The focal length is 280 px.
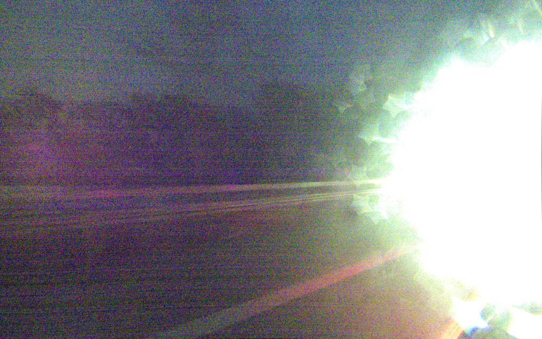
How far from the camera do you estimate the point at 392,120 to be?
31715mm

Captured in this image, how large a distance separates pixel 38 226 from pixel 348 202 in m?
9.67

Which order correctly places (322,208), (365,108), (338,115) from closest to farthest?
(322,208) < (338,115) < (365,108)

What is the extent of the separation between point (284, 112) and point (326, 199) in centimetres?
5512

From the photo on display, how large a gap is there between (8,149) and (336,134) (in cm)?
5743

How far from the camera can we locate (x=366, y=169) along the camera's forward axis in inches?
977

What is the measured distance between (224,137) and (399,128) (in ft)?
78.1

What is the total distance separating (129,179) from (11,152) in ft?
17.9

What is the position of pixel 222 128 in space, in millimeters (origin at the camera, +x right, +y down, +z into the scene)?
(-2193, -1765, 13664)

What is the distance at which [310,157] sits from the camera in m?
20.6

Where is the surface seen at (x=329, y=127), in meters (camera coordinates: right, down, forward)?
(13.86, -8.41, 62.60)

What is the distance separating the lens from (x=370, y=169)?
79.9 ft

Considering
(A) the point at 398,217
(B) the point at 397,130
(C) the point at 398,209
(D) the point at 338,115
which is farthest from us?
(D) the point at 338,115

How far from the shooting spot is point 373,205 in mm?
11685

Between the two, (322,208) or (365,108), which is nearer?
(322,208)

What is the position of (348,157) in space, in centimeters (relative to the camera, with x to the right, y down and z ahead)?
(706, -71, 2428)

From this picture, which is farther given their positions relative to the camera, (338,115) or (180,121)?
(338,115)

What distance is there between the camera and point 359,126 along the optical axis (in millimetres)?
73391

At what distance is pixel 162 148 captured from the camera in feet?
50.6

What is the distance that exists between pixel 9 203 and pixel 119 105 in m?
10.3

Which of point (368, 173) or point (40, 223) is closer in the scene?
point (40, 223)

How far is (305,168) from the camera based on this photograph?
20751mm

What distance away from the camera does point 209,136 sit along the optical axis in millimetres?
14084
